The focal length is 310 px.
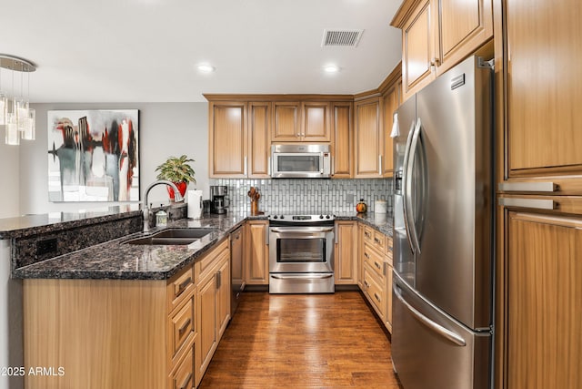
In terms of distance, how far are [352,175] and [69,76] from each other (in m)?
3.49

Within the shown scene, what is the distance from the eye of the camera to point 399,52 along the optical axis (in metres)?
2.78

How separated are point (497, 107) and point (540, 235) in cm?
49

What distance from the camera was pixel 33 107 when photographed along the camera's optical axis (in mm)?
4492

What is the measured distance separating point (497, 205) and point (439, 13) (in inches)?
42.5

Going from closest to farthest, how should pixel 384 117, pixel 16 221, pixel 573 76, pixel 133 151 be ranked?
pixel 573 76, pixel 16 221, pixel 384 117, pixel 133 151

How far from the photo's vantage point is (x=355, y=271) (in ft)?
12.6

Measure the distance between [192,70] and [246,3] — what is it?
1413mm

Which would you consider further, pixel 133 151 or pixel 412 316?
pixel 133 151

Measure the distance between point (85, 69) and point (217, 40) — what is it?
168cm

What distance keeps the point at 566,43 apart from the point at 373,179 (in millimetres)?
3525

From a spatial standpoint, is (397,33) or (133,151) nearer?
(397,33)

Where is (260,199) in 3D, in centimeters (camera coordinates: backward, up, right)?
(-445, -6, -43)

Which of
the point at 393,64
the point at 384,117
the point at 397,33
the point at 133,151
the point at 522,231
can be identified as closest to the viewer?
the point at 522,231

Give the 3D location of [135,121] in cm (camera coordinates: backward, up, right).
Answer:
(-446, 103, -220)

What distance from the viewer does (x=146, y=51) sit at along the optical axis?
282 centimetres

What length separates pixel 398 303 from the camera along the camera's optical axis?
6.40ft

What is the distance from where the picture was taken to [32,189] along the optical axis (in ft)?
14.9

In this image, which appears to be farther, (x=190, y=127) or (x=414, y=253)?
(x=190, y=127)

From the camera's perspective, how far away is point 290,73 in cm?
329

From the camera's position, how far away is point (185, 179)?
368 centimetres

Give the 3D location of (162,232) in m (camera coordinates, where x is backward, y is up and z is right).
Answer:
(-2.49, -0.30, -1.02)

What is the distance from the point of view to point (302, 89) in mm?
3848
